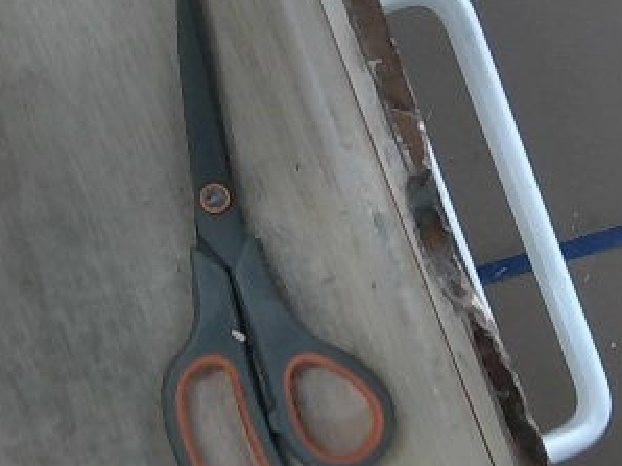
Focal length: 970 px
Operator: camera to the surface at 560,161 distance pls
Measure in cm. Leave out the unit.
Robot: 47.4
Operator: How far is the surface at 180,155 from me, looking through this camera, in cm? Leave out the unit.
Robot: 34.3
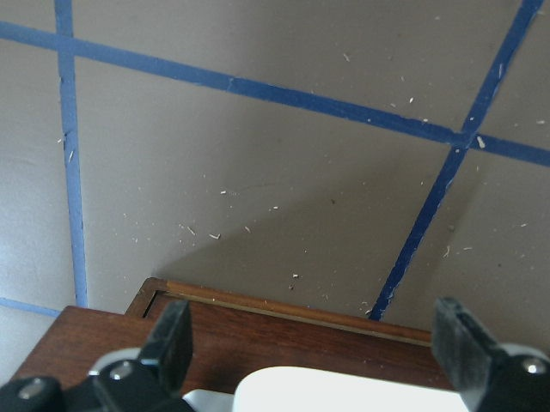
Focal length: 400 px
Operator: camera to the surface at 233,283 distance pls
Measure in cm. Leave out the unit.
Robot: 31.3
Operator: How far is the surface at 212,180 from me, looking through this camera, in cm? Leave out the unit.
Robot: 26.7
